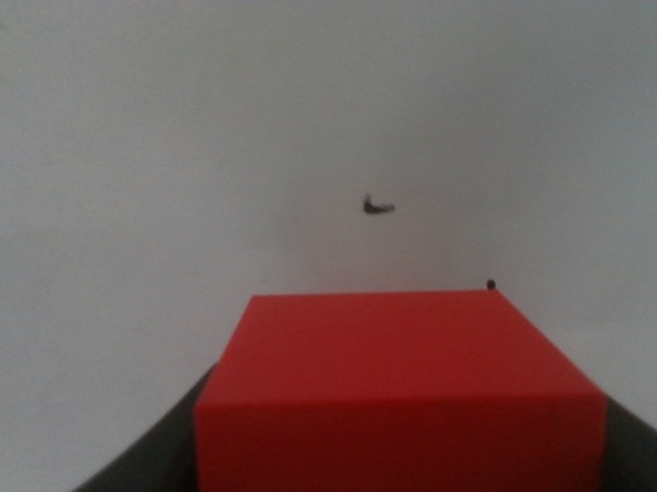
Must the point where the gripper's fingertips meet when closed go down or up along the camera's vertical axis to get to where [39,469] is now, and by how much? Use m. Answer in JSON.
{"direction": "down", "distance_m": 0.022}

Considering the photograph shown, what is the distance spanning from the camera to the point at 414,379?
9.1 cm

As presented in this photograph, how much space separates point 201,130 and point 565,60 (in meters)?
0.081

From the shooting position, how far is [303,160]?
13.6 centimetres

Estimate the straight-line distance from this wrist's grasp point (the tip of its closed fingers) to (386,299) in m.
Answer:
0.023

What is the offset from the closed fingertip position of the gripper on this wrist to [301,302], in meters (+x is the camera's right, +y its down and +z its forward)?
(-0.018, -0.017, 0.015)

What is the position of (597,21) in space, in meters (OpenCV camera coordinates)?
(0.059, -0.049, 0.133)

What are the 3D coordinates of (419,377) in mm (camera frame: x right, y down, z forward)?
(14, 20, 92)

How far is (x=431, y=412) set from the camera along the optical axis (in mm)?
84

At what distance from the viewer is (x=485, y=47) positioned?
0.436ft

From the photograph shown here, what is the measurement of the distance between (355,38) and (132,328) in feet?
0.263

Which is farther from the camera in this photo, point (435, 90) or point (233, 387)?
point (435, 90)

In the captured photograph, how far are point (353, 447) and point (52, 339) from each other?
0.087 m

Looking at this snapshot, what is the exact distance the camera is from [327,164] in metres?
0.136

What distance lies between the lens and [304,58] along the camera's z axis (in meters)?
0.132

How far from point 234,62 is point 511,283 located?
0.259 ft

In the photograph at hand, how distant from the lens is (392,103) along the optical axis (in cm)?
13.4

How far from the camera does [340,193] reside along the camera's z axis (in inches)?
5.41

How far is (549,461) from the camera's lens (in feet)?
0.279

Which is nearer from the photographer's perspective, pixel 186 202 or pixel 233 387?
pixel 233 387

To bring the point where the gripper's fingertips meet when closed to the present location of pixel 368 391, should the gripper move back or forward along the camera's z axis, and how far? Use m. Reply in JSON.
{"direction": "back", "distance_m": 0.031}

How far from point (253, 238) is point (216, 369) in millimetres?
46

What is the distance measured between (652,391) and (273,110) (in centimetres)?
11.4

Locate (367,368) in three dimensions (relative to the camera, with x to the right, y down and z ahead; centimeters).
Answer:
(0.6, 1.9, 9.6)
